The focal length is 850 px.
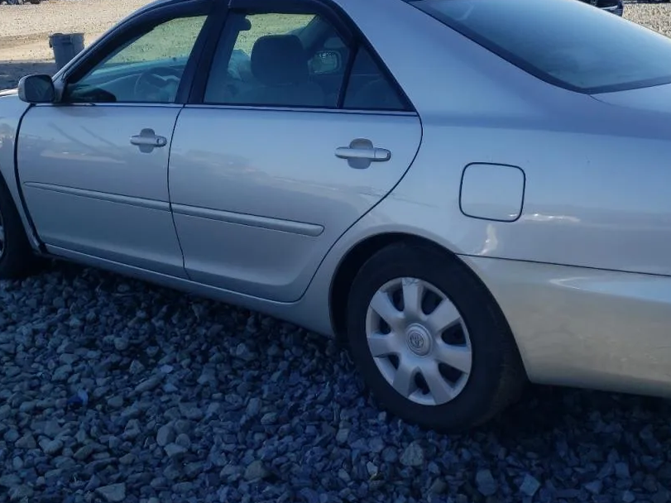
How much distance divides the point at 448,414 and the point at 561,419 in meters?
0.48

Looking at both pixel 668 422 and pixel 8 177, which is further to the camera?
pixel 8 177

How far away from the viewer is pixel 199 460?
3.13m

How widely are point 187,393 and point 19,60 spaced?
15928 millimetres

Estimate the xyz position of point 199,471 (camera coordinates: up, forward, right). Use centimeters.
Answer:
(-77, 306, -47)

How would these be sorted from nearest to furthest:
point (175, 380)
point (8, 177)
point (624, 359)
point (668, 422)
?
point (624, 359) < point (668, 422) < point (175, 380) < point (8, 177)

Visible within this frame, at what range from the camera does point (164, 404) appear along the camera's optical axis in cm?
352

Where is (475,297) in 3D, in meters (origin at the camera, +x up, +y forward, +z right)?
(-0.15, 2.77, 0.46)

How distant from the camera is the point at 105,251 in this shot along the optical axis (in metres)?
4.17

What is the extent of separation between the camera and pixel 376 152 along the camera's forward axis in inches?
116

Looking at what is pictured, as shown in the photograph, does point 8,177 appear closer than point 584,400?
No

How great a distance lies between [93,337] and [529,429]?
2146 mm

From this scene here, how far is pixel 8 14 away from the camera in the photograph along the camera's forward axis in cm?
3668

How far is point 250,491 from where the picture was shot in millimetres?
2917

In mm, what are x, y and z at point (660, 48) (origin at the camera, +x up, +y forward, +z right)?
(831, 3388, 1330)

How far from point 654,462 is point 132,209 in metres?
2.42

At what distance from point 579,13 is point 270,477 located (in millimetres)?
2271

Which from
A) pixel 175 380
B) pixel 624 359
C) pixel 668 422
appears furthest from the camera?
pixel 175 380

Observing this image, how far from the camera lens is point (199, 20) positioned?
151 inches

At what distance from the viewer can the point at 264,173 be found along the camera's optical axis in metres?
3.29

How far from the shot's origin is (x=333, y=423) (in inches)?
129

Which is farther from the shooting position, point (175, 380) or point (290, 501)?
point (175, 380)

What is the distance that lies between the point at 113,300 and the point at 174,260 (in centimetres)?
88
